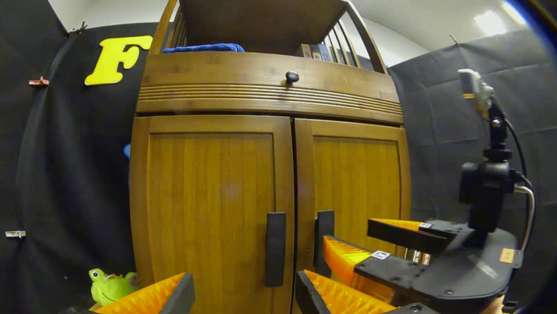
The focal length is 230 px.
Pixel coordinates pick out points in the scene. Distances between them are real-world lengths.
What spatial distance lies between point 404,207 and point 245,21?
0.84m

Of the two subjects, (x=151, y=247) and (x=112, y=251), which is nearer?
(x=151, y=247)

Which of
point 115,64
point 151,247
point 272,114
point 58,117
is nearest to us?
point 151,247

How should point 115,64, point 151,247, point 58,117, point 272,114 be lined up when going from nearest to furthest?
point 151,247 → point 272,114 → point 58,117 → point 115,64

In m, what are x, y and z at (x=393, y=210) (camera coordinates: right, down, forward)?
(0.259, 0.126, 0.431)

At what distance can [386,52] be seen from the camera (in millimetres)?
1510

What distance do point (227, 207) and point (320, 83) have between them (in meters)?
0.32

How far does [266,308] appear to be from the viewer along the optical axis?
0.34 metres

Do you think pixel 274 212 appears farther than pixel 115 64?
No

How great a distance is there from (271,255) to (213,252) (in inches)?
3.89

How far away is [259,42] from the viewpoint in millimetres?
824

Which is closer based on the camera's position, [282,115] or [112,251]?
[282,115]

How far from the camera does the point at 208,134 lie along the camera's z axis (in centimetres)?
35.7

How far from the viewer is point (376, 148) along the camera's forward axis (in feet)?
1.44

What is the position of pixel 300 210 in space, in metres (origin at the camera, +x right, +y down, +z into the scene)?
(0.041, 0.105, 0.377)

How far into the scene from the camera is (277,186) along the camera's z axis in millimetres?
373

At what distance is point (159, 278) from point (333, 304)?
34.5cm

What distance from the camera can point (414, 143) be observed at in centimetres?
103.8

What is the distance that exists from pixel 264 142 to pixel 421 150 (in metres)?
1.00

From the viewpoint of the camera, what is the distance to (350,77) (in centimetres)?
44.7

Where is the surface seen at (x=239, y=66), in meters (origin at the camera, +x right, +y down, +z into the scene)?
(-0.068, -0.200, 0.395)

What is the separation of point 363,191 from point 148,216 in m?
0.40

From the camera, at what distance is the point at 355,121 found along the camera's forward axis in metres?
0.44
